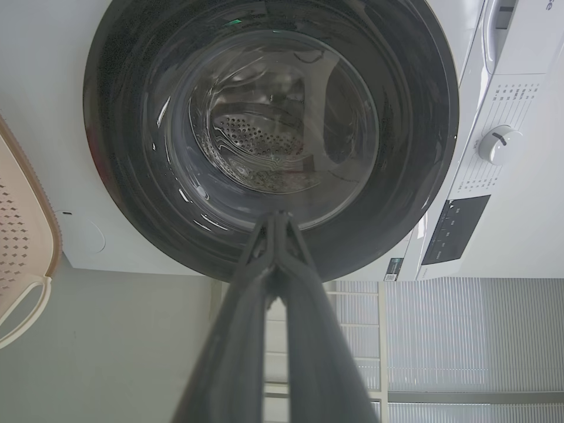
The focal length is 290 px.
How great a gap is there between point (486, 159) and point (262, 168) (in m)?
0.356

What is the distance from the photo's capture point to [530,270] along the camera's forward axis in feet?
2.119

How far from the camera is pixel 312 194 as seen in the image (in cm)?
50.1

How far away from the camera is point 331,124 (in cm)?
43.7

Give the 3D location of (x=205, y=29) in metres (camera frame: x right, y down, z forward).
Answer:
(-0.094, -0.222, 0.342)

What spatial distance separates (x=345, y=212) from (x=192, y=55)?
31.6 cm

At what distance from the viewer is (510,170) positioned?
47.1cm

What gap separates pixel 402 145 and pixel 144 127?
14.08 inches

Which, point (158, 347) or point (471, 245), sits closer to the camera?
point (471, 245)

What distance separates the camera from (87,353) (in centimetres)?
72.9

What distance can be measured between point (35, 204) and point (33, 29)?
0.794 ft

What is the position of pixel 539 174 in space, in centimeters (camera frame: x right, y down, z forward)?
(43.7, -6.3, 47.8)

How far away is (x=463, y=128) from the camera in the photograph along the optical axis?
1.363 feet

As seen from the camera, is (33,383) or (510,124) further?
(33,383)

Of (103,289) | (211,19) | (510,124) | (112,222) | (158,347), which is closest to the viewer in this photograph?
(211,19)

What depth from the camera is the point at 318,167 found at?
1.581ft

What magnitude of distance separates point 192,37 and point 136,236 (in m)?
0.387

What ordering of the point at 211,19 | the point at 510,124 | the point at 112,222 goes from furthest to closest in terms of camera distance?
the point at 112,222 > the point at 510,124 > the point at 211,19

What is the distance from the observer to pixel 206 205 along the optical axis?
19.34 inches

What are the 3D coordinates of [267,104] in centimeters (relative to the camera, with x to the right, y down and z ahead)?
(-2.3, -16.7, 44.6)

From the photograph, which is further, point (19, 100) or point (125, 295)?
point (125, 295)

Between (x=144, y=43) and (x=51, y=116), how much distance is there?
217 millimetres

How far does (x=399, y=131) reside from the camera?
15.21 inches
